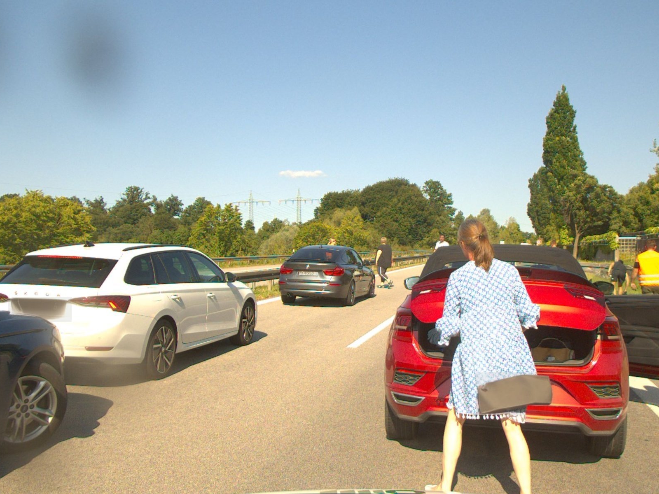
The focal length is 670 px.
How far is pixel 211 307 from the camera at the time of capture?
344 inches

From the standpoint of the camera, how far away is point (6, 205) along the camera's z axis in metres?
43.0

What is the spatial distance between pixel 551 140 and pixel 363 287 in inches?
1823

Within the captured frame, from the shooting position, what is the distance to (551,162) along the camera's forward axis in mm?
59296

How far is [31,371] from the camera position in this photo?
186 inches

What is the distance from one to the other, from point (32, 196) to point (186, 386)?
1611 inches

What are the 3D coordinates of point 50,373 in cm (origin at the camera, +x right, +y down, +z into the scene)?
(-201, 87, 482)

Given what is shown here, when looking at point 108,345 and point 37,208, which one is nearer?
point 108,345

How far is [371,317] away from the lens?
1426 cm

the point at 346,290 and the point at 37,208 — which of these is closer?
the point at 346,290

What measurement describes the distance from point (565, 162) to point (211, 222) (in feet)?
128

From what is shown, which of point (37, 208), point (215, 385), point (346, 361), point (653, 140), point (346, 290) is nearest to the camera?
point (215, 385)

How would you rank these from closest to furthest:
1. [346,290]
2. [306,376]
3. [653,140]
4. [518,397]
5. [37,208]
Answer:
[518,397] < [306,376] < [346,290] < [653,140] < [37,208]

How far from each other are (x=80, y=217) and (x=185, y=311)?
130ft

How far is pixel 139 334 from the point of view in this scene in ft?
22.8

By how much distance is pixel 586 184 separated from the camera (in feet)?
159

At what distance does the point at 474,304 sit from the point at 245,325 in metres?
6.38

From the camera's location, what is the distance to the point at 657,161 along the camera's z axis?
128 ft

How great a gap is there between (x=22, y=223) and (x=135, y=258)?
42.4 m

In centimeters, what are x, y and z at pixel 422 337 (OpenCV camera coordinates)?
(66, 61, 473)

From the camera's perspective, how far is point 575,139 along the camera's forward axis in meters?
59.4

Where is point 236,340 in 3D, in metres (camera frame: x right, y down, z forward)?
(-1.38, 1.32, 9.92)

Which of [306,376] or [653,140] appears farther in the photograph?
[653,140]
